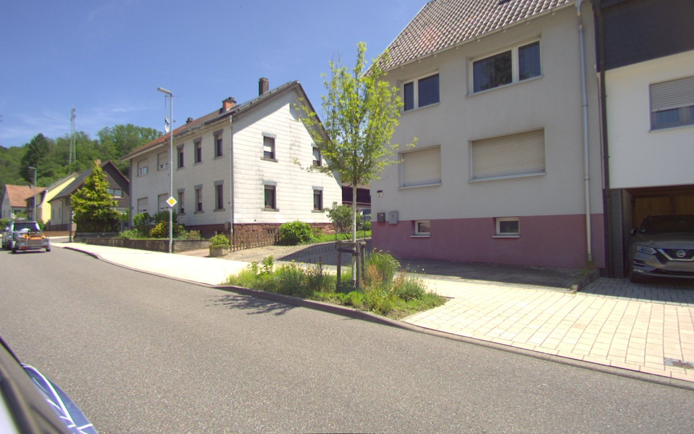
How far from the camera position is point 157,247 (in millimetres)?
19537

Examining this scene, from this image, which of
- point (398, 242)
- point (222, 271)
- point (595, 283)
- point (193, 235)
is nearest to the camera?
point (595, 283)

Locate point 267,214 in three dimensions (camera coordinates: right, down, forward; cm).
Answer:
(-455, -6, 2218)

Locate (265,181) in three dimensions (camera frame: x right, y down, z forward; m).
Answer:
(-4.68, -2.04, 22.20)

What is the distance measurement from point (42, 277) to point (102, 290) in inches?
169

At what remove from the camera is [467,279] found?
8.82m

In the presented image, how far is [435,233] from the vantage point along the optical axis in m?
12.3

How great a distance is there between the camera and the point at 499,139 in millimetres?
11237

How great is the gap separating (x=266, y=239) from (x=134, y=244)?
907 centimetres

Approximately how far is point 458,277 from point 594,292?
291 cm

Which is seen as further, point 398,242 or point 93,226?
point 93,226

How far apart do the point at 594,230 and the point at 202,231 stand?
67.0 feet

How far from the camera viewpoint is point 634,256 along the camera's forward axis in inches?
349

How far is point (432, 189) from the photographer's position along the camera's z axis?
12.4 meters

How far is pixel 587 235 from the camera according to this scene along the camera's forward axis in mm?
9469

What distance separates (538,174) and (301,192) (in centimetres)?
1650

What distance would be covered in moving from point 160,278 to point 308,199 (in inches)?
599

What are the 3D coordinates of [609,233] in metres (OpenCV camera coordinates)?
(6.90, 0.45, 9.28)

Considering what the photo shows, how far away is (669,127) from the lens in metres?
8.51

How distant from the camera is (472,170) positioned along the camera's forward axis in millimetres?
11779

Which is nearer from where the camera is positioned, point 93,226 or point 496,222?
point 496,222

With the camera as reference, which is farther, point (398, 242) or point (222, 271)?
point (398, 242)

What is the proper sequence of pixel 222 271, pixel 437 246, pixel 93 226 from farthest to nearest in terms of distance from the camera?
pixel 93 226, pixel 437 246, pixel 222 271
